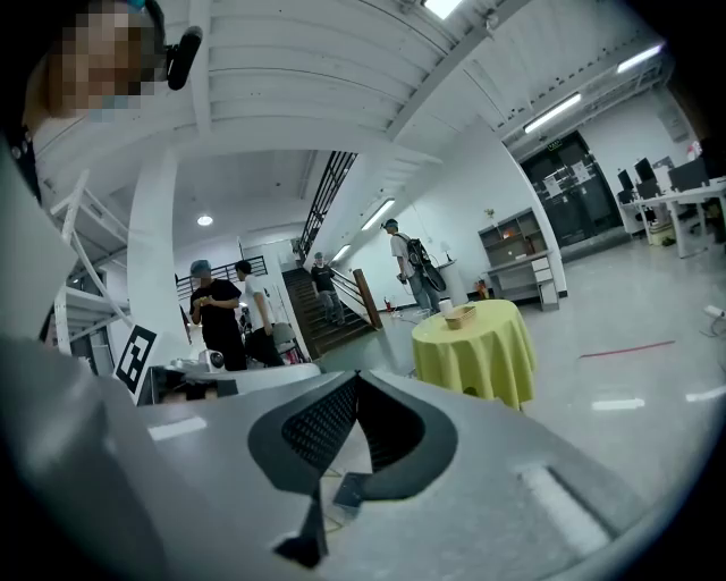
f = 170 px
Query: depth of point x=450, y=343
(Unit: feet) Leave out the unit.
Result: 2.1
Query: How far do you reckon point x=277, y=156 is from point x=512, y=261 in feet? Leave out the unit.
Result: 20.6
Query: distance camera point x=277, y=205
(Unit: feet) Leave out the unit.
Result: 20.5
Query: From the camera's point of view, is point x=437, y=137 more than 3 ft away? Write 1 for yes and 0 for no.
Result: 1
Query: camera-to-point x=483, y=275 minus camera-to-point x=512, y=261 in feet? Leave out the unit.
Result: 1.8
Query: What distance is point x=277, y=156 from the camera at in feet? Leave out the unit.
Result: 13.6
